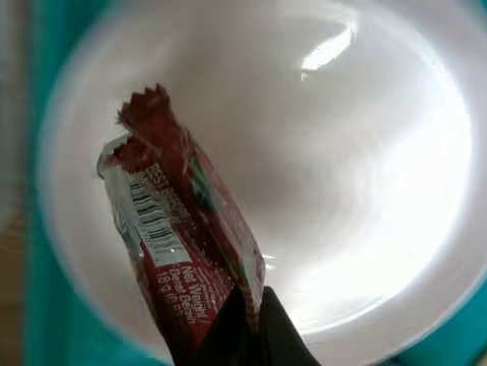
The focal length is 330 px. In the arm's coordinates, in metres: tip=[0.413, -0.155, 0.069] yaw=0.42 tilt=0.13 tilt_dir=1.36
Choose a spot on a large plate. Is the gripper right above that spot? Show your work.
Large plate: at (348, 105)
Spot straight below the gripper: (241, 208)
Error right in the picture ≈ 0.044 m
Error up in the picture ≈ 0.048 m
Picture right, in the arm's axes = (cos(yaw), sin(yaw)) = (cos(0.42), sin(0.42)) = (0.913, 0.408)
Picture up, in the arm's axes = (-sin(yaw), cos(yaw)) = (-0.408, 0.913)
Move = error right × picture right + error up × picture up = 0.044 × (0.913, 0.408) + 0.048 × (-0.408, 0.913) = (0.021, 0.062) m
Target = tip + move = (0.413, -0.155) + (0.021, 0.062) = (0.434, -0.093) m
Length of the move = √(0.021² + 0.062²) = 0.065 m
Lined up (within 0.02 m)? 0.065 ≥ 0.02, so no
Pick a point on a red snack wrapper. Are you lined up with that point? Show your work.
Red snack wrapper: at (195, 254)
Spot straight below the gripper: (241, 208)
Error right in the picture ≈ -0.016 m
Error up in the picture ≈ 0.014 m (measured parallel to the ground, though from here the point appears below the landing spot)
Picture right, in the arm's axes = (cos(yaw), sin(yaw)) = (cos(0.42), sin(0.42)) = (0.913, 0.408)
Picture up, in the arm's axes = (-sin(yaw), cos(yaw)) = (-0.408, 0.913)
Move = error right × picture right + error up × picture up = -0.016 × (0.913, 0.408) + 0.014 × (-0.408, 0.913) = (-0.020, 0.006) m
Target = tip + move = (0.413, -0.155) + (-0.020, 0.006) = (0.393, -0.149) m
Length of the move = √((-0.020)² + 0.006²) = 0.021 m
Lined up (within 0.02 m)? 0.021 ≥ 0.02, so no
